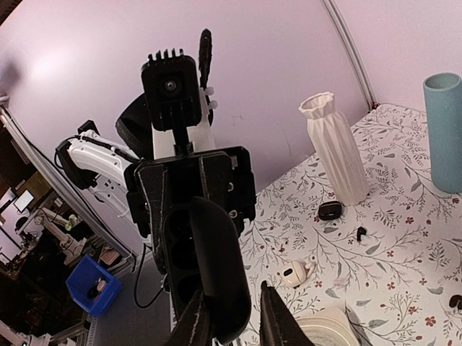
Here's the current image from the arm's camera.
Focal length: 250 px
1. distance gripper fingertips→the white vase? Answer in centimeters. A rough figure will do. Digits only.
38
